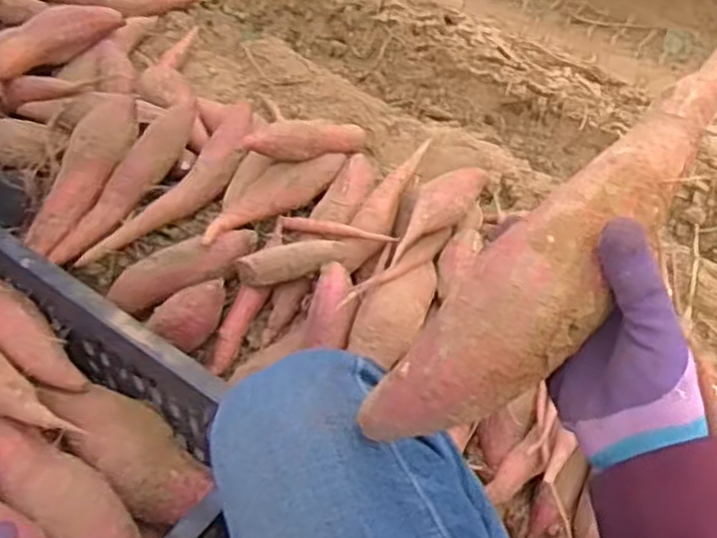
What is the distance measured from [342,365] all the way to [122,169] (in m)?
0.562

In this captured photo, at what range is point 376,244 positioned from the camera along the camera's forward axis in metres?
0.849

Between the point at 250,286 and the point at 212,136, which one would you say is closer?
the point at 250,286

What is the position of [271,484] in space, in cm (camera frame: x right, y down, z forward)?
(-4.5, 11.4, 42.2)

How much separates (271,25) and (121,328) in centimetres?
83.0

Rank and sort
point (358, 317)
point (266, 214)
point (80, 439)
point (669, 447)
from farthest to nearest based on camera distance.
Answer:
point (266, 214)
point (358, 317)
point (80, 439)
point (669, 447)

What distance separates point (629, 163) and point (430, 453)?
0.692 ft

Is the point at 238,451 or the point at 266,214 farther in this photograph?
the point at 266,214

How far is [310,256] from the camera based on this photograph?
0.809 metres

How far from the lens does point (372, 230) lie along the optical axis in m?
0.853

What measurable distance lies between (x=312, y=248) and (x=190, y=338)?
16.2 centimetres

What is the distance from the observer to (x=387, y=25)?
1.184 metres

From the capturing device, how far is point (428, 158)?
1.013 meters

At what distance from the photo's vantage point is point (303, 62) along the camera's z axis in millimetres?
1165

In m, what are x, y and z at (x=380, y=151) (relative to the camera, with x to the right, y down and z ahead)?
(0.034, -0.171, 1.052)

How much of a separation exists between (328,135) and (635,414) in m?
0.644

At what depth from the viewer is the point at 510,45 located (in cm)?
116.2

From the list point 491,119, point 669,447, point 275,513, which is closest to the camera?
point 669,447

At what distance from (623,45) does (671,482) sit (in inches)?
41.76

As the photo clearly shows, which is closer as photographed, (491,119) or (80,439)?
(80,439)

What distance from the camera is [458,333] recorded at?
1.154ft

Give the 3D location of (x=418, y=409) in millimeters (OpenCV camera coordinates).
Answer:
(31, 67, 369)

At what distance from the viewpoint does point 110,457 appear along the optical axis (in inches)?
24.82
